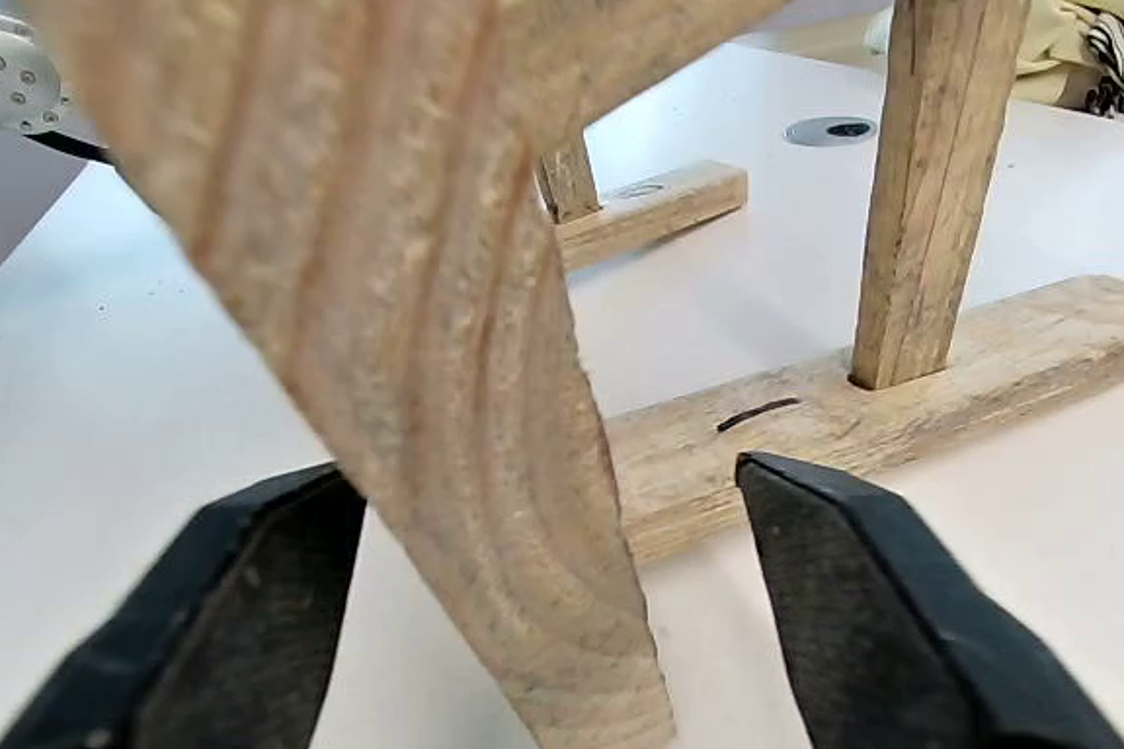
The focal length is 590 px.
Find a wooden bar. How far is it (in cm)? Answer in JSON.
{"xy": [959, 18], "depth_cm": 11.9}
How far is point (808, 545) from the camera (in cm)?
7.7
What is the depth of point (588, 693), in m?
0.102
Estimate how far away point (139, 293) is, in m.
0.361
